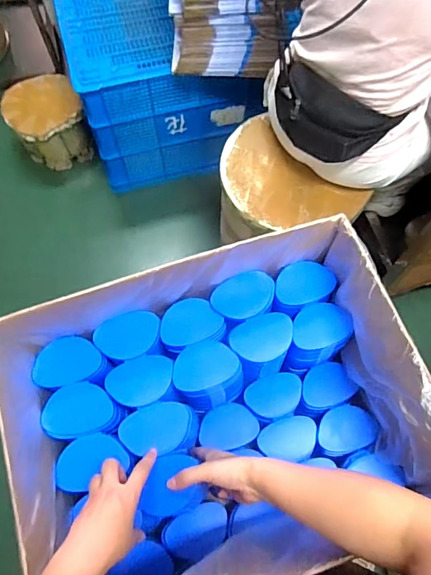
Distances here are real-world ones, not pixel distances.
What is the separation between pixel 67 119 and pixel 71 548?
1557 millimetres

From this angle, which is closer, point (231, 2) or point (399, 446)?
point (399, 446)

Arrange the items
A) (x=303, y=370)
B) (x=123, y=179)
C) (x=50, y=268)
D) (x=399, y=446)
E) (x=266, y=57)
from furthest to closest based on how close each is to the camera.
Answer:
(x=50, y=268) → (x=123, y=179) → (x=266, y=57) → (x=303, y=370) → (x=399, y=446)

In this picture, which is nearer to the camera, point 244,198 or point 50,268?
point 244,198

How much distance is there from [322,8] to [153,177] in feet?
3.301

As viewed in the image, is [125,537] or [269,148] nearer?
[125,537]

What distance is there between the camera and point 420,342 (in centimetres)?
168.0

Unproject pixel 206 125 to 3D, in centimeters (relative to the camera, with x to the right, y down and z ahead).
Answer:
(-2.9, -58.1, 156.8)

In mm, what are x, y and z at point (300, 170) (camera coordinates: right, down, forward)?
(229, -311, 1140)

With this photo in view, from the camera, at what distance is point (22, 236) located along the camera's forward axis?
1.880 metres

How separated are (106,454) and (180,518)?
6.39 inches

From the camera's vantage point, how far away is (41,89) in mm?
1691

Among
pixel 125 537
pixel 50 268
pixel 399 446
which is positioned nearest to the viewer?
pixel 125 537

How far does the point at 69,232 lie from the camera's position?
1862 millimetres

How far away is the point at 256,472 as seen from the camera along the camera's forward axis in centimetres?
46.9

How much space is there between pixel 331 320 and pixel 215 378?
0.192 metres

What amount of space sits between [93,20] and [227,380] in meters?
1.361

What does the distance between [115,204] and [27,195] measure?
1.268 feet

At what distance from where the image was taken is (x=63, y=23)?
139.8 cm

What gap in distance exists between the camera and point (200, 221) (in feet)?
5.802

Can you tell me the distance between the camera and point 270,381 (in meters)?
0.664

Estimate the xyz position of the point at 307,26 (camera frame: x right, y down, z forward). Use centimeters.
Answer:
(19.0, -53.2, 89.5)

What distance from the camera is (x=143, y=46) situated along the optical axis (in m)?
1.415
